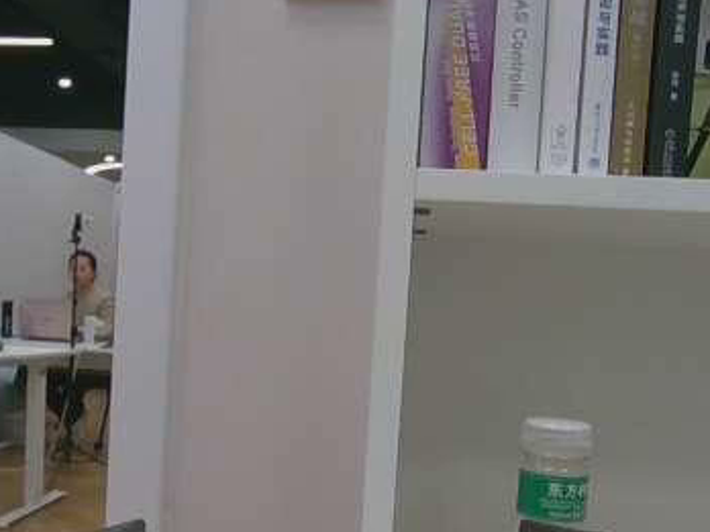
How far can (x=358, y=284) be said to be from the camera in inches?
28.12

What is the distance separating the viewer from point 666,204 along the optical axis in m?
0.455

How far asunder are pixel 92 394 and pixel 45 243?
74.12 inches

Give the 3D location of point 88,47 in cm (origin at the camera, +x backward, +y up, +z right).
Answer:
(-661.3, 177.8, -218.6)

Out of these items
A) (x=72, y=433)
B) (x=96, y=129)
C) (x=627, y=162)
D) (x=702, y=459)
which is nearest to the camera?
(x=627, y=162)

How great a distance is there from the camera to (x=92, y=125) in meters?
6.491

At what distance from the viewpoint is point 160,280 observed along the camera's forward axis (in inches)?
28.25

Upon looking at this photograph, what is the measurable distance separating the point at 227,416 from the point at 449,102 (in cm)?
35.4

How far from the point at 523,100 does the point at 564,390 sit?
27.5 cm

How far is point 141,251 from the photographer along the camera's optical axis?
72.0 centimetres

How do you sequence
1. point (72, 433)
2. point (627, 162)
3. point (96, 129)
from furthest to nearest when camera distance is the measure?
1. point (96, 129)
2. point (72, 433)
3. point (627, 162)

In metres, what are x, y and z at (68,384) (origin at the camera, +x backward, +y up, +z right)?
(-4.365, -0.662, -1.615)

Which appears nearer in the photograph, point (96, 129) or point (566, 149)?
point (566, 149)

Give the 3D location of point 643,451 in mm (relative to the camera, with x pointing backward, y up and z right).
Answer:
(-680, -157, 241)

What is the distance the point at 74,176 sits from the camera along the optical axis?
6917mm

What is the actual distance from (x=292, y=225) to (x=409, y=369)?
0.165m

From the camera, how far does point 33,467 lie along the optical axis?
3454 millimetres

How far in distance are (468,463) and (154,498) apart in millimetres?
285

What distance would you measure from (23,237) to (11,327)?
1.661 m

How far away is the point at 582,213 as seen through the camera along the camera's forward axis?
0.487m

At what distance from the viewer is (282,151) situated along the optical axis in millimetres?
727

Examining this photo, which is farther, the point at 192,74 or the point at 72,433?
the point at 72,433

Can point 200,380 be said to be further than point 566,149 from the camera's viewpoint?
Yes
